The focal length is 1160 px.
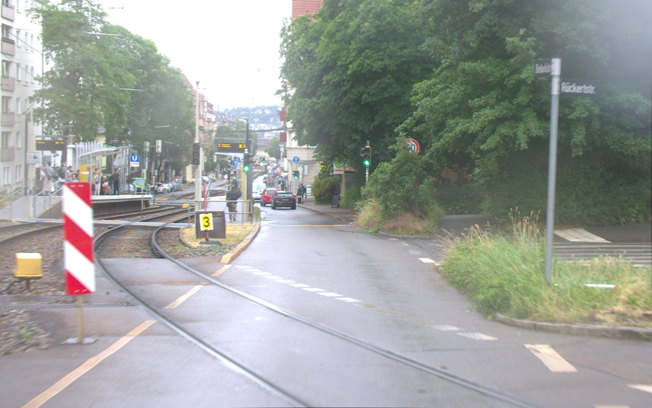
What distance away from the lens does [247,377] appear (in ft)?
28.2

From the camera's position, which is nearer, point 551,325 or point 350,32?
point 551,325

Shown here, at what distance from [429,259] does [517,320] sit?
9.89 meters

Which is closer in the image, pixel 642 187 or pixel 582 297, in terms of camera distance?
pixel 582 297

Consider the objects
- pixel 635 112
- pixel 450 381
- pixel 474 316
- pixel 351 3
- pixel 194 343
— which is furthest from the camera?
pixel 351 3

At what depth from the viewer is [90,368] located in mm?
8592

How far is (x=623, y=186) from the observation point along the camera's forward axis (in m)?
31.6

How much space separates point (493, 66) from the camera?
98.9ft

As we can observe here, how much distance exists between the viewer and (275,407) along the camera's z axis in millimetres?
7431

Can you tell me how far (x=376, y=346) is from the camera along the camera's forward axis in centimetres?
1029

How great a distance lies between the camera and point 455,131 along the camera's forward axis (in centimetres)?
2979

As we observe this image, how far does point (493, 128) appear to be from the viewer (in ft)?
101

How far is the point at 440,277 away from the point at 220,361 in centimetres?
912

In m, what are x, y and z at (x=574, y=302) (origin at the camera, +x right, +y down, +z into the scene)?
(2.69, 1.09, 12.47)

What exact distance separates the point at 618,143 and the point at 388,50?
20.4 meters

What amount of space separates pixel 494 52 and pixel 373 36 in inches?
733

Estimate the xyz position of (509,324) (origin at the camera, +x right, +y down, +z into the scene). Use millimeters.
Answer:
(1933, 1287, 12121)

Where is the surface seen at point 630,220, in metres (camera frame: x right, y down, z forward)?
(8.29, 0.56, 31.42)

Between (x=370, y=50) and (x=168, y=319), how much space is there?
40712mm

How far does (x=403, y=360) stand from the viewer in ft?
31.6

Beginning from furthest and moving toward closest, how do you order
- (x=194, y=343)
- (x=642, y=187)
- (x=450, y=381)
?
(x=642, y=187)
(x=194, y=343)
(x=450, y=381)

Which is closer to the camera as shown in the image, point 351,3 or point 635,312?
point 635,312

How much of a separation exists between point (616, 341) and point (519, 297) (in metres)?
1.87
